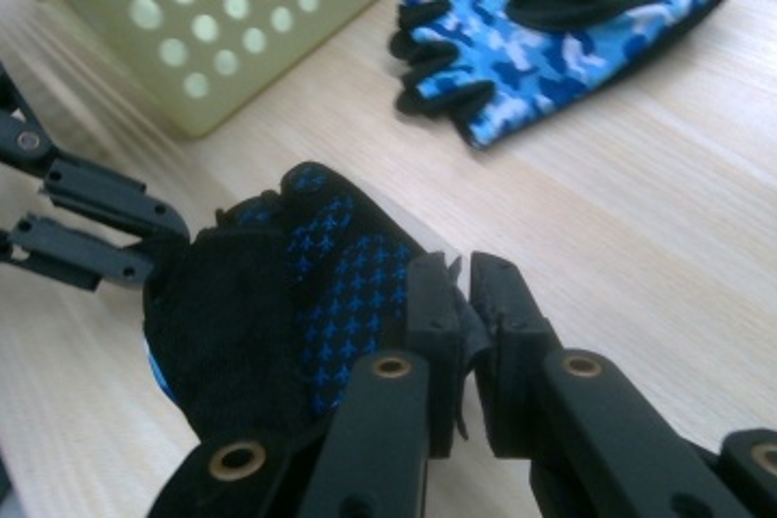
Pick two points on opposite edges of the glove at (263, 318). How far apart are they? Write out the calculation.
Actual size ≈ 7.7 cm
Endpoints: (165, 390), (394, 224)
Apparent size = √((394 - 165)² + (390 - 224)²) = 283 px
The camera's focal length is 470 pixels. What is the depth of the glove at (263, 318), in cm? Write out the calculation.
Distance from the camera = focal length × actual size / apparent size = 470 × 7.7 / 283 = 12.8 cm
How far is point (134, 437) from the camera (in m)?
0.146
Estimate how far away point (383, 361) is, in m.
0.070
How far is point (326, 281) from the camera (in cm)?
13.9
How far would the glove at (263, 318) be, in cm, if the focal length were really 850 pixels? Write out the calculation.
Distance from the camera = focal length × actual size / apparent size = 850 × 7.7 / 283 = 23.1 cm
